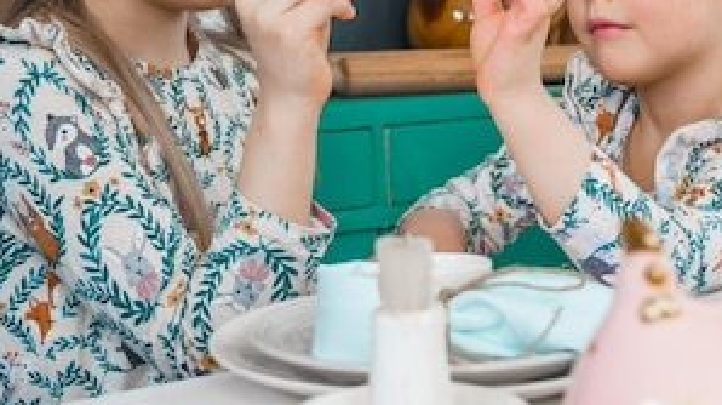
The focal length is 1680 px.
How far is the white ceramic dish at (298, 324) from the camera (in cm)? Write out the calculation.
Edge pixels: (251, 312), (551, 377)
Physical size ≈ 17.9 cm
Apparent size = √((551 - 251)² + (377 - 312)²) = 307 px
Distance from the camera = focal length × physical size / apparent size = 1680 × 17.9 / 307 = 98.0 cm
